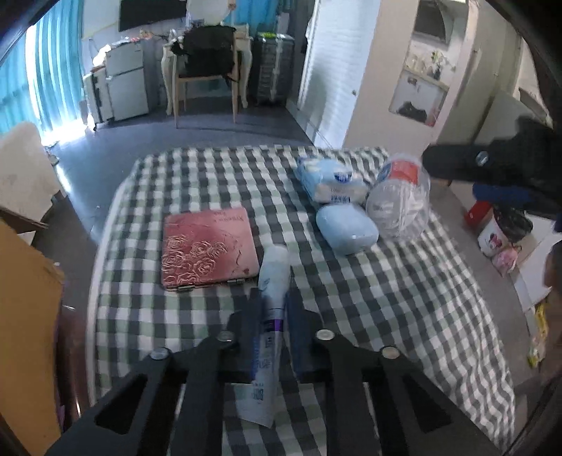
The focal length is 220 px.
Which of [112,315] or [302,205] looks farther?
[302,205]

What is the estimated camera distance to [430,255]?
181 mm

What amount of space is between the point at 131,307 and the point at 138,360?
0.126 ft

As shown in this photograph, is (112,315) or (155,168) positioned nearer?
(112,315)

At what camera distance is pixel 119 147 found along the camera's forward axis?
1201 millimetres

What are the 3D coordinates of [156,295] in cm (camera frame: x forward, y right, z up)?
(13.3, -8.1, -3.8)

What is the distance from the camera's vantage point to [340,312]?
141 millimetres

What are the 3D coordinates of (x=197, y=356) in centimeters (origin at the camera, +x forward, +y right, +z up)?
(6.4, -2.6, -4.0)

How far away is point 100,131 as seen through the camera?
4.650 feet

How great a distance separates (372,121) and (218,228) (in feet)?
3.474

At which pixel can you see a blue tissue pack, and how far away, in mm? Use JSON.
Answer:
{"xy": [330, 179], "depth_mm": 172}

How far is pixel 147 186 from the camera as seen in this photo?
194 mm

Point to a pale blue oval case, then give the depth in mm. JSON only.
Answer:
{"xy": [346, 228], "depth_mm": 164}

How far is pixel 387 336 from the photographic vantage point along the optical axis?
130mm

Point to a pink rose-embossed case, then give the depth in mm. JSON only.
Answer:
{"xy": [207, 253], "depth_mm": 152}

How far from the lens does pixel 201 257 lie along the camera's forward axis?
150mm

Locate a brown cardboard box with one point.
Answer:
(25,316)

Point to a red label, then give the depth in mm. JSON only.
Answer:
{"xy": [403, 171], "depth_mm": 166}

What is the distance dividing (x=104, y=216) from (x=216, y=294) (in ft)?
3.457

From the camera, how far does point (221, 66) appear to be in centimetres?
103.2

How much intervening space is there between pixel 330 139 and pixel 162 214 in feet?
3.844
